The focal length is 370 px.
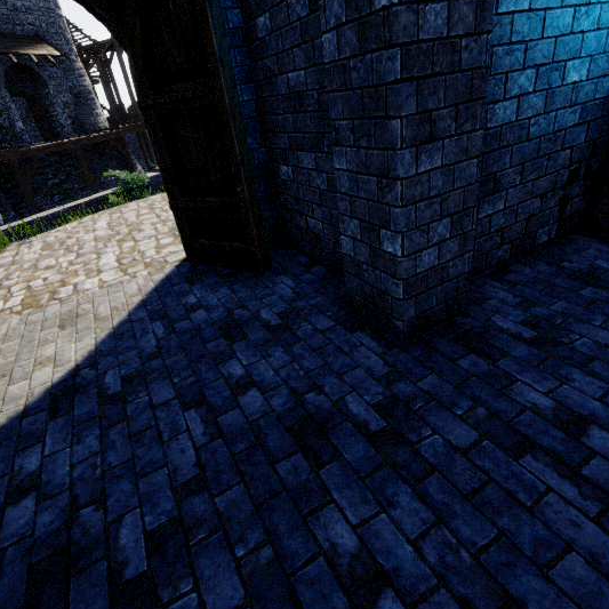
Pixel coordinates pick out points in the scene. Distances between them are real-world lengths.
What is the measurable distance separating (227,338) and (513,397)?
2296mm

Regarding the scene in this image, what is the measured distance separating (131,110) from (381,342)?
1778 inches

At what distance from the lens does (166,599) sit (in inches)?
67.2

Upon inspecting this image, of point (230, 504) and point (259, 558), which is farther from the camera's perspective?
point (230, 504)

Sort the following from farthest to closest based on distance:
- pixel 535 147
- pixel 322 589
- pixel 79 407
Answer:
pixel 535 147 > pixel 79 407 > pixel 322 589

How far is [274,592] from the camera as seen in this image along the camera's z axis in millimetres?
1685

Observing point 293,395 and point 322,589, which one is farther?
point 293,395

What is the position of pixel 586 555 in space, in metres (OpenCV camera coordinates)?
(1.21, 1.07, 1.68)

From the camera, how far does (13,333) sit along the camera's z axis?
4.07 m

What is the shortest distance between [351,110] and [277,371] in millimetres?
2023

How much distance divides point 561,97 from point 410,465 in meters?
3.47

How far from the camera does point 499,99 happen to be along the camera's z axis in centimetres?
295

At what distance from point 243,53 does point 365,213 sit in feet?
9.28

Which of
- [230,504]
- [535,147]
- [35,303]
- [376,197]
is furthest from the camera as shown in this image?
[35,303]

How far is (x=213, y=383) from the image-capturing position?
291 centimetres

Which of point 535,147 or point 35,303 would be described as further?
point 35,303

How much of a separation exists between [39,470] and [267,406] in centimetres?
155

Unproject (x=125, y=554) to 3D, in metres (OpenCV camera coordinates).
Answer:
(-0.92, 1.27, 1.89)

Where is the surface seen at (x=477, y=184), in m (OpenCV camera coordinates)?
(1.29, -0.91, 2.76)

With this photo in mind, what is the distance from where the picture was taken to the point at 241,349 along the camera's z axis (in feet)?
10.7

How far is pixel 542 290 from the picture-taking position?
3.42 metres

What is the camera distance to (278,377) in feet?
9.43

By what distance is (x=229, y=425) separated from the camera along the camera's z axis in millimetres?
2525
